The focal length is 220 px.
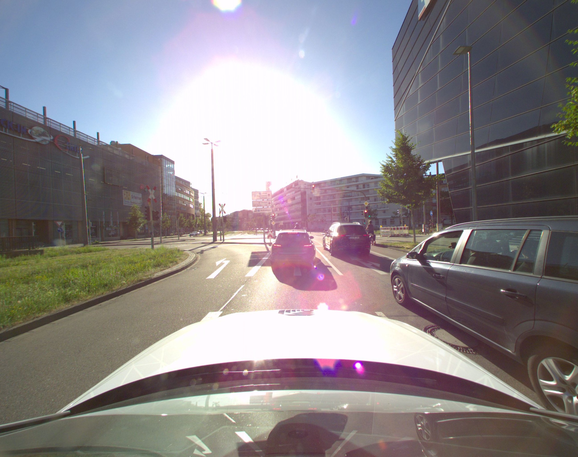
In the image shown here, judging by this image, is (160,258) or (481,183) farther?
(481,183)

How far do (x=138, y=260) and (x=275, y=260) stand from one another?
722 cm

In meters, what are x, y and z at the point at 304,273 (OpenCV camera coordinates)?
(0.41, 1.59, 7.61)

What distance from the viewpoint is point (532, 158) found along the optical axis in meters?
10.8

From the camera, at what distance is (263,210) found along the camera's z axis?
21.5 metres

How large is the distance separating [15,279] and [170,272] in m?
4.51

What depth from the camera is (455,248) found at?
2.97m

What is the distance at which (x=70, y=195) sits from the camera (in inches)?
1736

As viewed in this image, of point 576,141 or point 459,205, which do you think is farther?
point 459,205

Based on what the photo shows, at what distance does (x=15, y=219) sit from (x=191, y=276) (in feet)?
166

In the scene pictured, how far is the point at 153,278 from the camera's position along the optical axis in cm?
696

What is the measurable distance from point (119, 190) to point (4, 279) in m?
65.5

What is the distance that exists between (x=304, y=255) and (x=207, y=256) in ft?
23.8

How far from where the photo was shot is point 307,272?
746 cm

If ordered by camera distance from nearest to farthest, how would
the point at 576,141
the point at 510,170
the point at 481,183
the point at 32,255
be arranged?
the point at 576,141 < the point at 510,170 < the point at 481,183 < the point at 32,255

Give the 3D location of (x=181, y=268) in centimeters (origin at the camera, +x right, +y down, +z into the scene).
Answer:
(-455, 167, 879)

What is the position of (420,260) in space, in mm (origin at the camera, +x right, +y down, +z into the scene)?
(2120, 550, 3597)

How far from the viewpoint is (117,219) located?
5288 cm

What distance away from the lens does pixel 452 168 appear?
1636 cm

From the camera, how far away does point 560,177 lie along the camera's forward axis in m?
9.67

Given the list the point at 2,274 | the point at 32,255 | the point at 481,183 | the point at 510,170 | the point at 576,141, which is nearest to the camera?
the point at 576,141

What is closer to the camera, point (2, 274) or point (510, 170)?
point (2, 274)

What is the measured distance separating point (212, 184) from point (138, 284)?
73.5 feet
